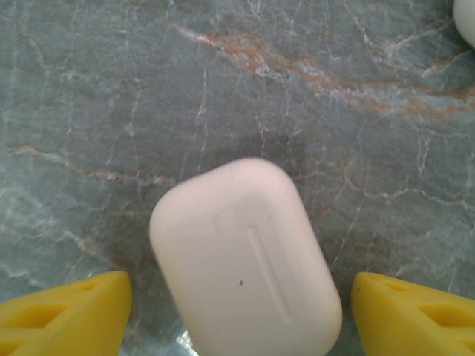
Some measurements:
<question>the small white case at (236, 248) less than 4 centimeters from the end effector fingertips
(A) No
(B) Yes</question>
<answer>(B) Yes</answer>
